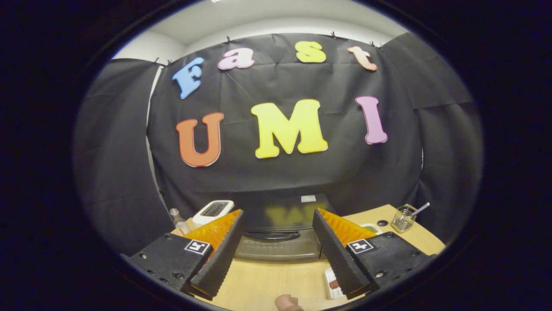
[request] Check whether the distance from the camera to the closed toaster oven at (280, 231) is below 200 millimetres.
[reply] Nope
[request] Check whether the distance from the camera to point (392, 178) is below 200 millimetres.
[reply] Nope
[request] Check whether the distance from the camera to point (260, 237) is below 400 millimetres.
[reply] Yep
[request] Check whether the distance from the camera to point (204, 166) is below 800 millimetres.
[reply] Yep
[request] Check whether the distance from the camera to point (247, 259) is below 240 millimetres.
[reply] Nope
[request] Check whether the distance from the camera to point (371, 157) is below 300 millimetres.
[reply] Nope
